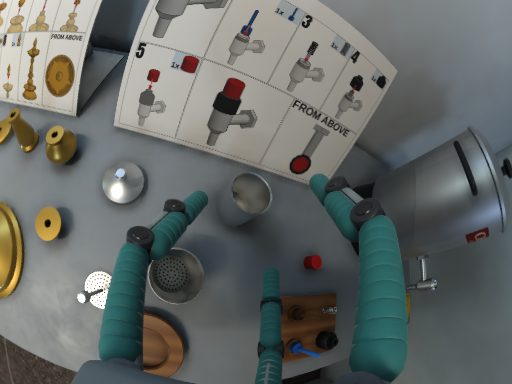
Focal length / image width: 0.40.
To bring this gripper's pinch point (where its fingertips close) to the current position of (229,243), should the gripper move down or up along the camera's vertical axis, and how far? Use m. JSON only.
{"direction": "down", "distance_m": 0.048}

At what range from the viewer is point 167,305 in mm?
221

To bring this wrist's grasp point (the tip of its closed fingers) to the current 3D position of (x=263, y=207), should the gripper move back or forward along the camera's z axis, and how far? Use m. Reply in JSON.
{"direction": "forward", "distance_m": 0.115}

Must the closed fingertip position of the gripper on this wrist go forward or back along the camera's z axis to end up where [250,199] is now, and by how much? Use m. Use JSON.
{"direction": "forward", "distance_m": 0.157}

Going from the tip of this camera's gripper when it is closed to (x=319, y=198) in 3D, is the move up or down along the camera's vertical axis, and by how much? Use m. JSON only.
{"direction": "up", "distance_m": 0.024}

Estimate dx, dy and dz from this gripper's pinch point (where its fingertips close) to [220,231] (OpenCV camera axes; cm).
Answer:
(-5.8, 3.0, 13.0)

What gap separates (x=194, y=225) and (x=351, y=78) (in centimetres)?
34.6

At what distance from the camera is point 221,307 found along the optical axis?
0.252m

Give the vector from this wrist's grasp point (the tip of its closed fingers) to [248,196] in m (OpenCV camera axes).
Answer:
(-0.017, -0.021, 0.157)

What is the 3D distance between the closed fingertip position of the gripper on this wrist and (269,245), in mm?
170

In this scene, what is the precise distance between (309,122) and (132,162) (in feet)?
0.956

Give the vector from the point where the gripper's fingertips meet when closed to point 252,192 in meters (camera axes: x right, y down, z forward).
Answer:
(-0.011, -0.028, 0.144)

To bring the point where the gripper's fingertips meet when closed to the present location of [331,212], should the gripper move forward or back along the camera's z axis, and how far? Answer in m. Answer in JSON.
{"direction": "back", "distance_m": 0.064}

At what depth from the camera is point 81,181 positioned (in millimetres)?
215

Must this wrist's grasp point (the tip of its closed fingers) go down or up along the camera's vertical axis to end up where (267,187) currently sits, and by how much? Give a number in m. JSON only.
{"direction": "up", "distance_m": 0.035}

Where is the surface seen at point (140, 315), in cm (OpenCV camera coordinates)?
(-4.2, 4.5, 5.6)

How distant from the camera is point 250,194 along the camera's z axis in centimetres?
31.5

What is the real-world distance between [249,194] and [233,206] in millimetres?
70

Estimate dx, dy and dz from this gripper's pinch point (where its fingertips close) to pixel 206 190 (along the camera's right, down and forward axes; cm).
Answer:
(-8.1, -3.1, 14.2)

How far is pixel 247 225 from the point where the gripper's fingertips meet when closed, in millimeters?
157
